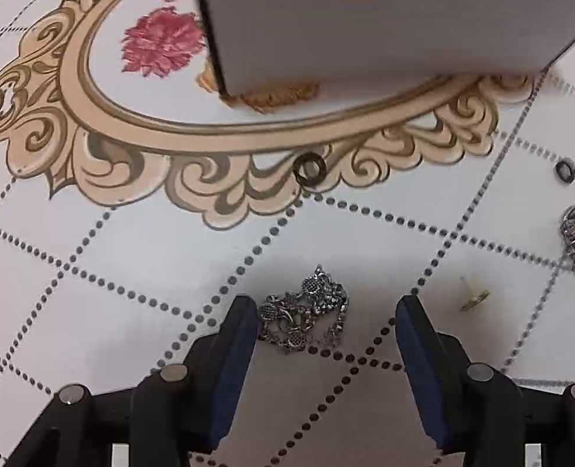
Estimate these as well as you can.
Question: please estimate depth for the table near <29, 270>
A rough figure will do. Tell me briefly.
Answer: Around 13cm.

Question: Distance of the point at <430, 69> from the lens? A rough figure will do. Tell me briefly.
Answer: The point at <430, 69> sits about 15cm away.

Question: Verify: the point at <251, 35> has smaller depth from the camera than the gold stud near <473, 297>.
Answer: yep

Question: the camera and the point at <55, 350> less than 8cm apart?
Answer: nope

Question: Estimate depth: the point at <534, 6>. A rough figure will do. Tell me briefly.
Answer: 10cm, roughly.

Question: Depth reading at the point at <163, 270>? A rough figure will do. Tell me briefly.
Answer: It's about 13cm away.

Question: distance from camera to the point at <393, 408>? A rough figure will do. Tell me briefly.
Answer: Looks like 13cm.

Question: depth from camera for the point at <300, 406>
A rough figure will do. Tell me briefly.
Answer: Estimated at 13cm.

